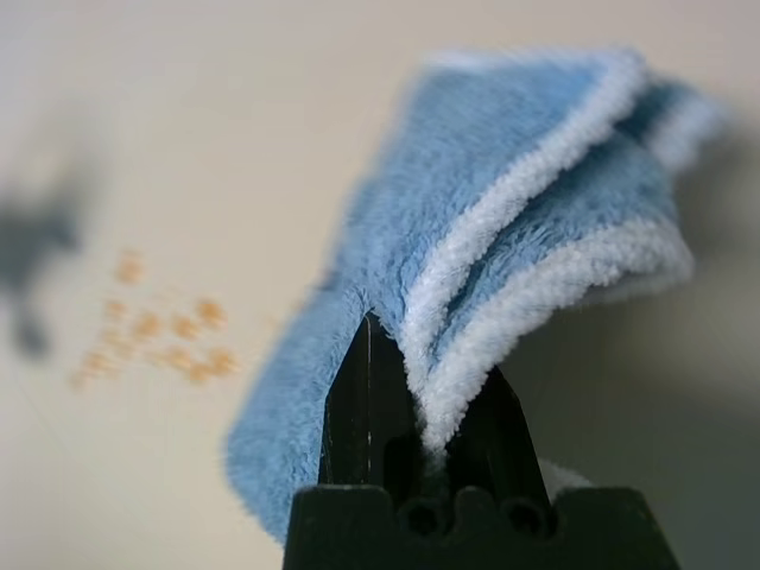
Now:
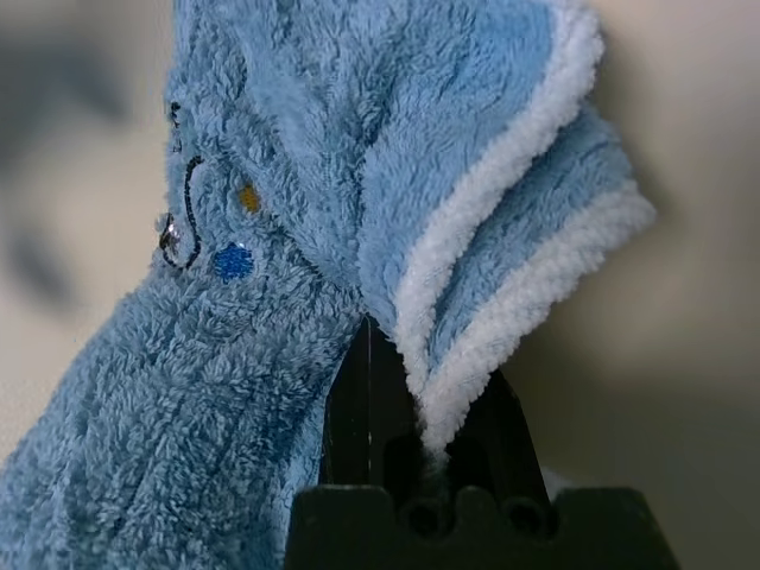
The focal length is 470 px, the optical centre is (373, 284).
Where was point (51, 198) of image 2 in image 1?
[59, 295]
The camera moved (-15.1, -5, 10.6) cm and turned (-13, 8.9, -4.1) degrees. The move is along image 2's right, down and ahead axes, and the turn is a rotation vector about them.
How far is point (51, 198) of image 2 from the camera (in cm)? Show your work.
Match in image 1: (59, 295)
Lens distortion: small
Without the rotation = (59, 295) rotated by (13, -8.9, 4.1) degrees = (-67, 152)
Parallax in x = -67 - 51 = -118 px
Pixels from centre = -67 - 373 = -440 px
Depth = (focal length * move right - pixels from centre * move ahead) / parallax = (470 * (-15.1) - (-440) * 10.6) / (-118) = (-7097 - (-4664)) / (-118) = -2433 / (-118) = 20.6 cm
